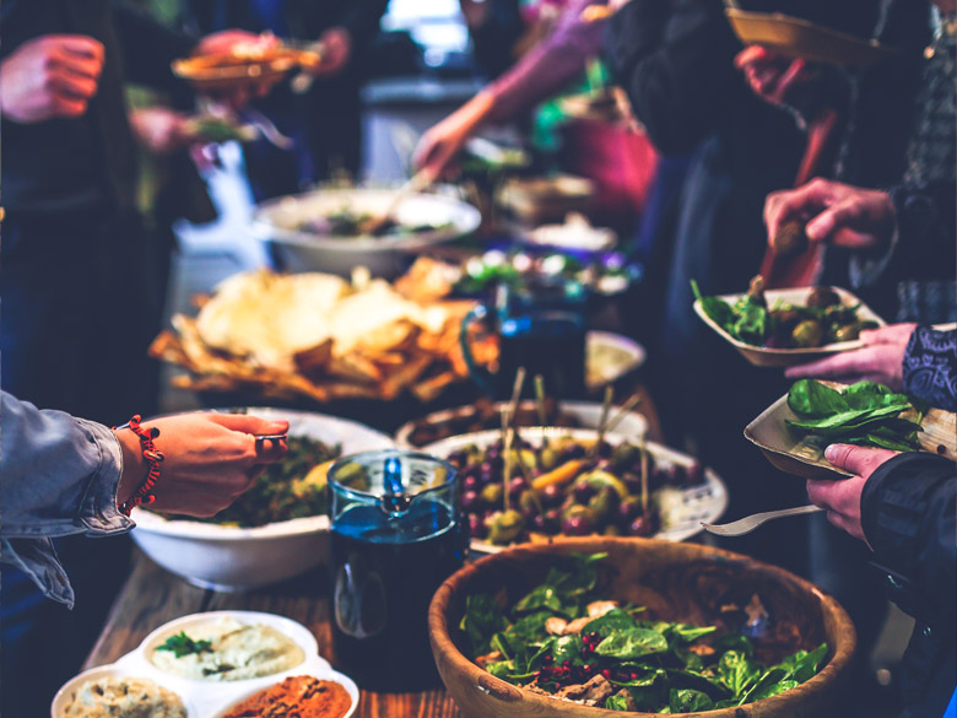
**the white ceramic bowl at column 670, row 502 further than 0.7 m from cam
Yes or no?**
Yes.

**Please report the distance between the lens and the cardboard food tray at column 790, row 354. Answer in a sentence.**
The distance between the camera and the cardboard food tray at column 790, row 354 comes out to 1.21 m.

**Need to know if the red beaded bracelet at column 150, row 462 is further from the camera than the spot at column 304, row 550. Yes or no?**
No.

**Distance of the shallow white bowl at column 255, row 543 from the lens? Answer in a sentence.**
The shallow white bowl at column 255, row 543 is at a depth of 1.19 m.

